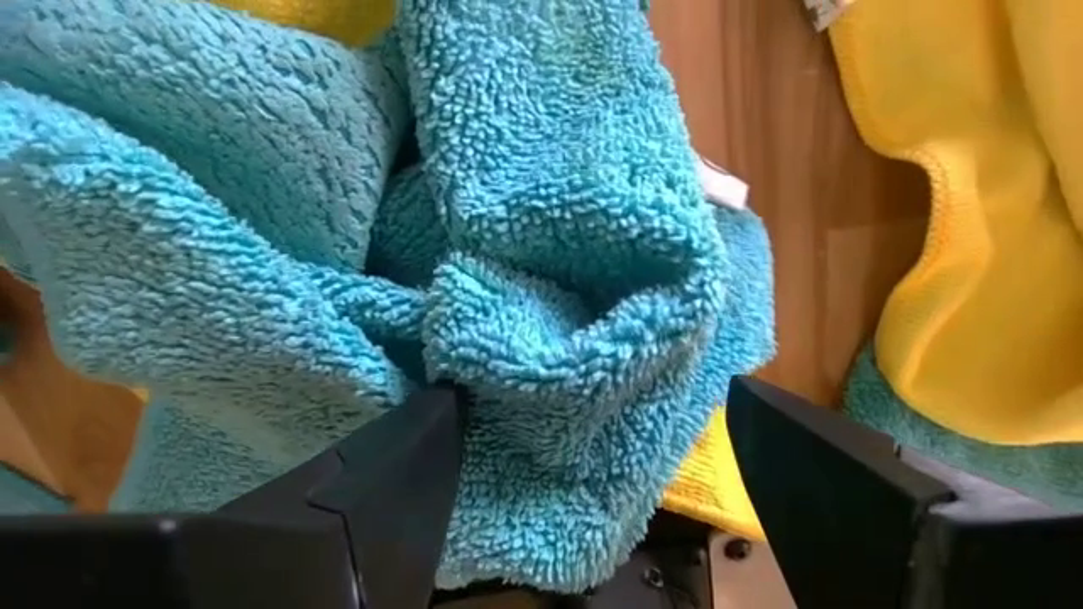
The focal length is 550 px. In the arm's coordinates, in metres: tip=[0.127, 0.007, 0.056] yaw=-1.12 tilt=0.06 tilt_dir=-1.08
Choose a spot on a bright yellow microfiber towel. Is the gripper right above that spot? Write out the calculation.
Bright yellow microfiber towel: pixel (960, 70)
Going straight down, the gripper lands at: (606, 398)
Error right in the picture ≈ 0.103 m
Error up in the picture ≈ 0.064 m
Picture right, in the arm's axes = (cos(yaw), sin(yaw)) = (cos(-1.12), sin(-1.12)) = (0.436, -0.900)
Picture up, in the arm's axes = (-sin(yaw), cos(yaw)) = (0.900, 0.436)
Move = error right × picture right + error up × picture up = 0.103 × (0.436, -0.900) + 0.064 × (0.900, 0.436) = (0.103, -0.065) m
New position = tip + move = (0.127, 0.007) + (0.103, -0.065) = (0.230, -0.058) m
Length of the move = √(0.103² + (-0.065)²) = 0.122 m
Lined up (within 0.02 m)? 0.122 ≥ 0.02, so no
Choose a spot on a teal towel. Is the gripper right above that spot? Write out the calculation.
Teal towel: pixel (1039, 471)
Going straight down, the gripper lands at: (606, 398)
Error right in the picture ≈ 0.154 m
Error up in the picture ≈ -0.059 m
Picture right, in the arm's axes = (cos(yaw), sin(yaw)) = (cos(-1.12), sin(-1.12)) = (0.436, -0.900)
Picture up, in the arm's axes = (-sin(yaw), cos(yaw)) = (0.900, 0.436)
Move = error right × picture right + error up × picture up = 0.154 × (0.436, -0.900) + (-0.059) × (0.900, 0.436) = (0.014, -0.164) m
New position = tip + move = (0.127, 0.007) + (0.014, -0.164) = (0.141, -0.157) m
Length of the move = √(0.014² + (-0.164)²) = 0.165 m
Lined up (within 0.02 m)? 0.165 ≥ 0.02, so no
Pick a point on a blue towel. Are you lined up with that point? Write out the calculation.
Blue towel: pixel (276, 279)
Going straight down, the gripper lands at: (606, 398)
Error right in the picture ≈ -0.058 m
Error up in the picture ≈ 0.026 m
Picture right, in the arm's axes = (cos(yaw), sin(yaw)) = (cos(-1.12), sin(-1.12)) = (0.436, -0.900)
Picture up, in the arm's axes = (-sin(yaw), cos(yaw)) = (0.900, 0.436)
Move = error right × picture right + error up × picture up = -0.058 × (0.436, -0.900) + 0.026 × (0.900, 0.436) = (-0.002, 0.064) m
New position = tip + move = (0.127, 0.007) + (-0.002, 0.064) = (0.125, 0.071) m
Length of the move = √((-0.002)² + 0.064²) = 0.064 m
Lined up (within 0.02 m)? 0.064 ≥ 0.02, so no
